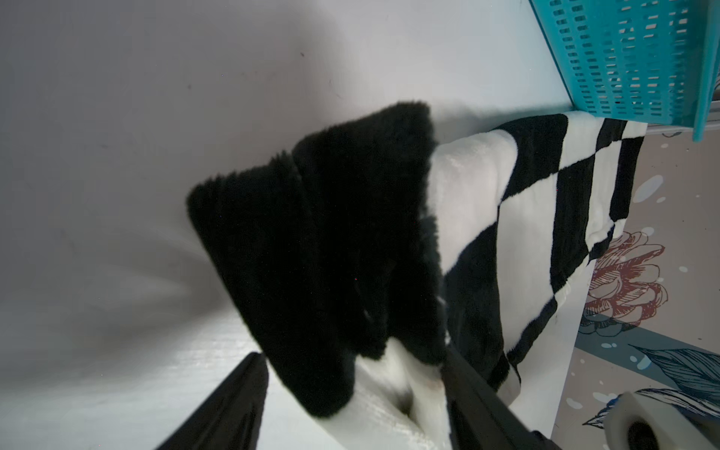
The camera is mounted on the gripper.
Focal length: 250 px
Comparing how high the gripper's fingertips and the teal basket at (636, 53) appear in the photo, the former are lower.
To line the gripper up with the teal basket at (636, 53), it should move 0.24 metres to the right and 0.11 metres up.
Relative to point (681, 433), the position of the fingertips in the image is higher.
